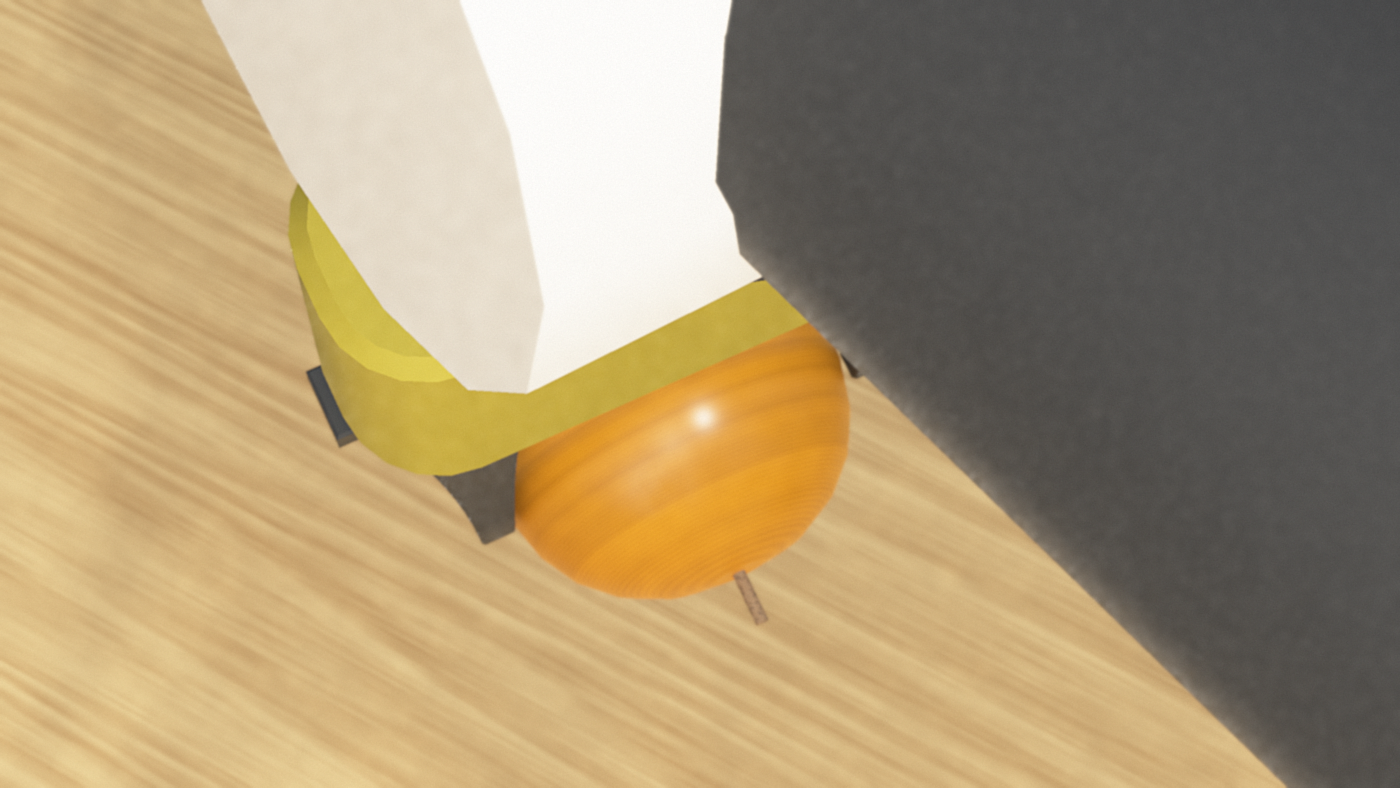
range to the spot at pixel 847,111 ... 35.0 cm
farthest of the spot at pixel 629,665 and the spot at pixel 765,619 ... The spot at pixel 629,665
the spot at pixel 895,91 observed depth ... 34.6 cm
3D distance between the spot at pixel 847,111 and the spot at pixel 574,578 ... 35.4 cm
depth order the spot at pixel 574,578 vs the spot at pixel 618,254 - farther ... The spot at pixel 574,578
